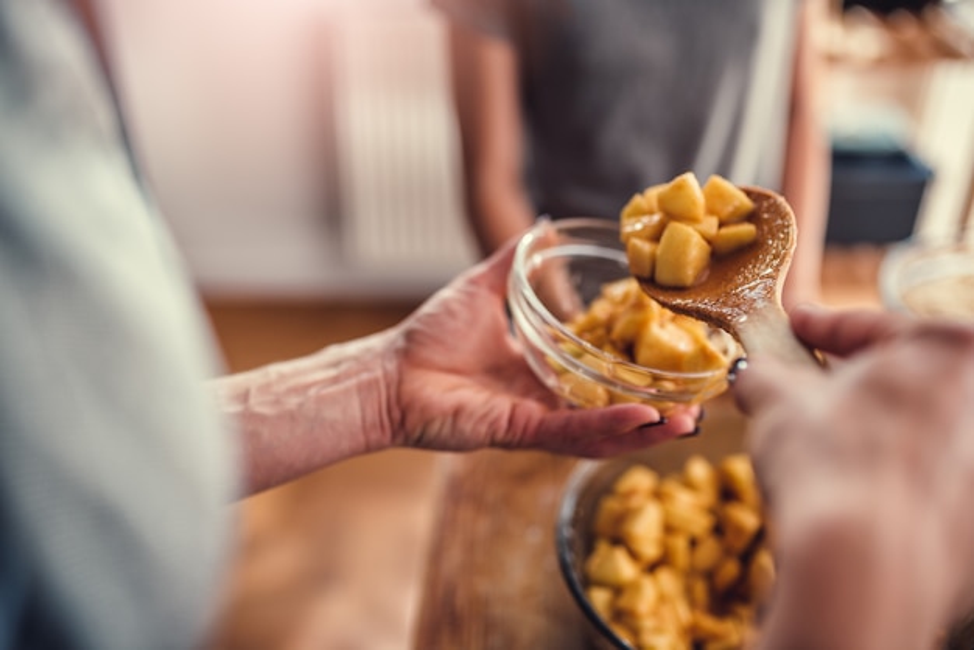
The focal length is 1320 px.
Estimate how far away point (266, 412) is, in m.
0.695
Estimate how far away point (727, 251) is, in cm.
63.8
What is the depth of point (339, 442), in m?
0.700
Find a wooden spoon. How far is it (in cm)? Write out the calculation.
Position in the image: (747, 286)
Opposite edges: (735, 338), (772, 192)
Size in the image = sqrt((772 - 735)**2 + (338 - 192)**2) = 151 px
Real size ~ 7.0 cm
Depth = focal length * real size / size in the image = 1320 * 7.0 / 151 = 61.2 cm
